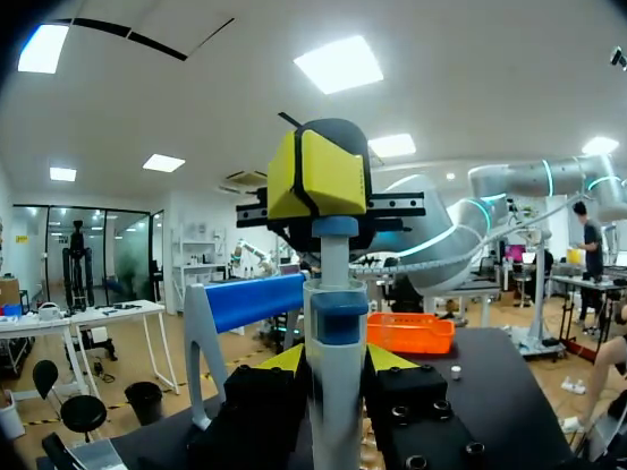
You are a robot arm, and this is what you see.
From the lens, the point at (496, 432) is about 20.0 cm away.
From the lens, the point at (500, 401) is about 27.5 cm away.
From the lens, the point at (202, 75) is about 163.4 cm away.
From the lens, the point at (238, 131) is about 273.4 cm away.
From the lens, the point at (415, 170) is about 399.3 cm away.
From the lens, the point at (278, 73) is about 177.8 cm away.
